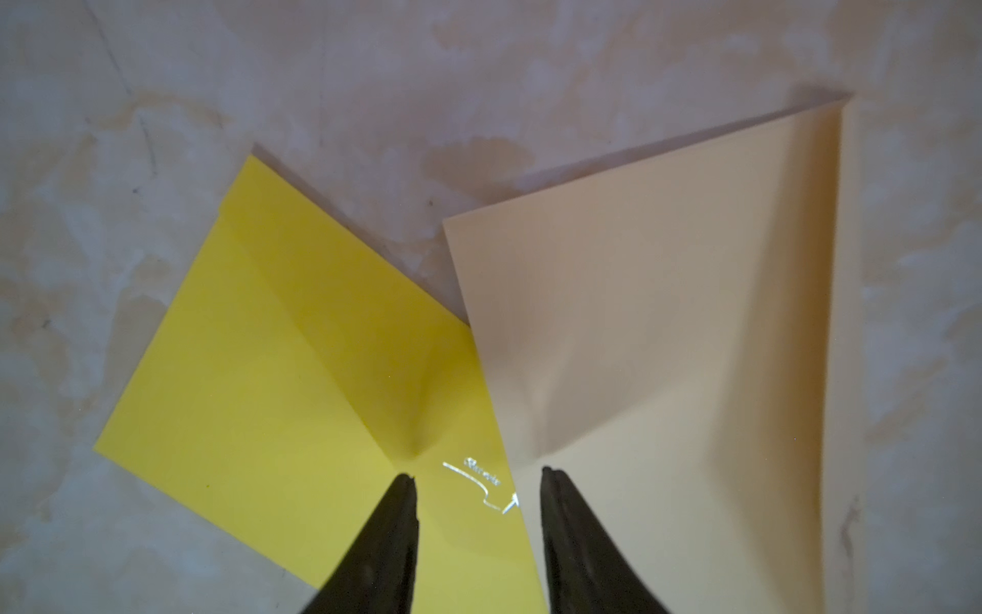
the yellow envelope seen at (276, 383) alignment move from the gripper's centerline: 6.6 centimeters left and 1.4 centimeters up
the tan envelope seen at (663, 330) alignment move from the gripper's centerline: 5.5 centimeters right and 3.3 centimeters up
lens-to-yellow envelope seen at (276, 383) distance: 11.1 centimeters
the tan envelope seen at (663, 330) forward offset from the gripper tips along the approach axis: 2.6 centimeters
